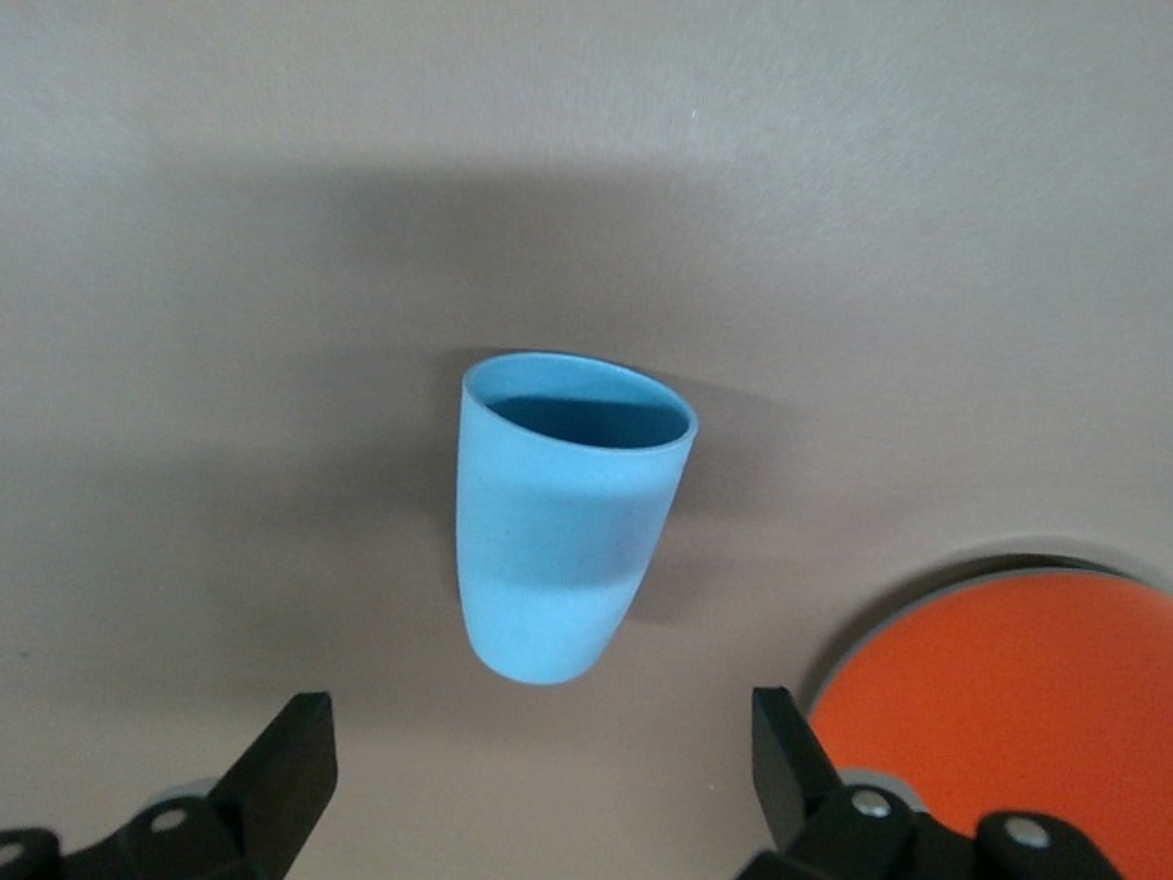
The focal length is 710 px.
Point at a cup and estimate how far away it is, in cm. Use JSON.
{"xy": [580, 484], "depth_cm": 21.2}
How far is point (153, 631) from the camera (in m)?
0.32
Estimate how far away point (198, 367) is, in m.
0.28
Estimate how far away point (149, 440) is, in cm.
28.9
